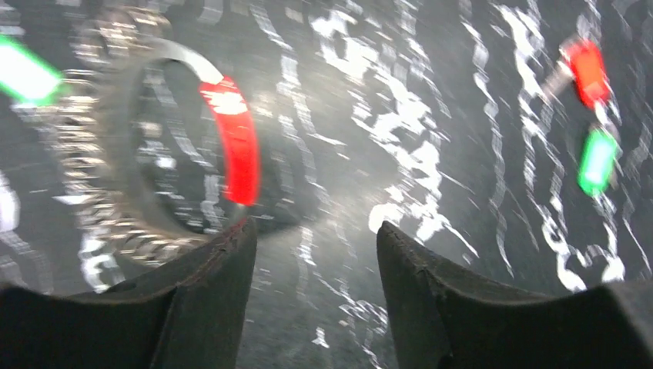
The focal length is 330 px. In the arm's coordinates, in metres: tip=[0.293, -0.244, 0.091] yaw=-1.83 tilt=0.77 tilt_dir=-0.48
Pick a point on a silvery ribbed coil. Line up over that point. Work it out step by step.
Silvery ribbed coil: pixel (109, 36)
Spot straight below the gripper: (293, 200)
Error right in the image ~ -0.106 m
Error up in the image ~ 0.099 m
Image right, in the arm's axes = (cos(yaw), sin(yaw)) = (cos(-1.83), sin(-1.83)) = (-0.256, -0.967)
Image up, in the arm's axes = (-sin(yaw), cos(yaw)) = (0.967, -0.256)
Move = error right * image right + error up * image up = -0.106 * (-0.256, -0.967) + 0.099 * (0.967, -0.256) = (0.123, 0.077) m
Target = tip + move = (0.293, -0.244) + (0.123, 0.077) = (0.416, -0.167) m
Length of the move = sqrt(0.123**2 + 0.077**2) = 0.145 m
Lined up before the move (within 0.02 m)? 0.145 >= 0.02, so no
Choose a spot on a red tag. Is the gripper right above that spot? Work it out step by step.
Red tag: pixel (223, 98)
Spot straight below the gripper: (293, 200)
Error right in the image ~ -0.043 m
Error up in the image ~ 0.066 m
Image right, in the arm's axes = (cos(yaw), sin(yaw)) = (cos(-1.83), sin(-1.83)) = (-0.256, -0.967)
Image up, in the arm's axes = (-sin(yaw), cos(yaw)) = (0.967, -0.256)
Move = error right * image right + error up * image up = -0.043 * (-0.256, -0.967) + 0.066 * (0.967, -0.256) = (0.075, 0.025) m
Target = tip + move = (0.293, -0.244) + (0.075, 0.025) = (0.368, -0.219) m
Length of the move = sqrt(0.075**2 + 0.025**2) = 0.079 m
Lined up (within 0.02 m)? 0.079 >= 0.02, so no
